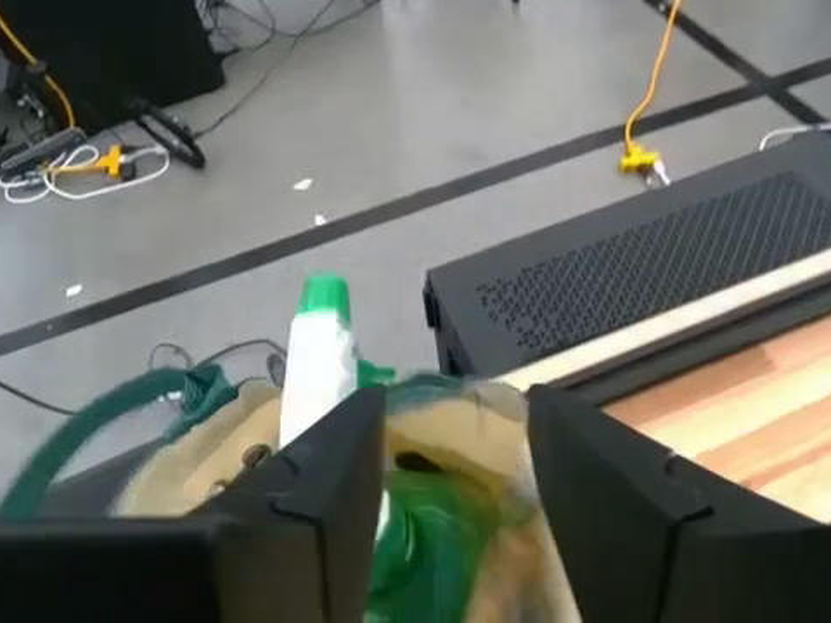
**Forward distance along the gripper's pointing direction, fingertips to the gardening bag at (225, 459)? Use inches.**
The approach-axis offset between the TCP and the gardening bag at (225, 459) is 1.8in.

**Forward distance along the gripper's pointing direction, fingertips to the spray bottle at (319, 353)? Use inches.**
The approach-axis offset between the TCP and the spray bottle at (319, 353) is 1.8in.

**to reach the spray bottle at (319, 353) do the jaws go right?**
Nope

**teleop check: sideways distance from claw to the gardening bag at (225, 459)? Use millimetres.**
For the fingers to line up with the gardening bag at (225, 459), the hand should shift 65mm left.

